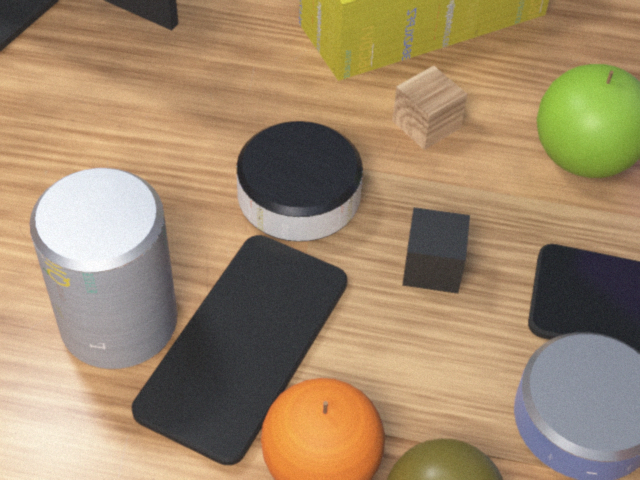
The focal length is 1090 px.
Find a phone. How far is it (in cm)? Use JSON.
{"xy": [240, 349], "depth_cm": 67.1}
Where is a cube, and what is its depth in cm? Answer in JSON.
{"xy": [429, 107], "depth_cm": 76.6}
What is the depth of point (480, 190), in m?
0.766
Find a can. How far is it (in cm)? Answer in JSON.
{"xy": [106, 266], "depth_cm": 58.7}
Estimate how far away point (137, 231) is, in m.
0.599
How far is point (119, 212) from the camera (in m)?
0.606
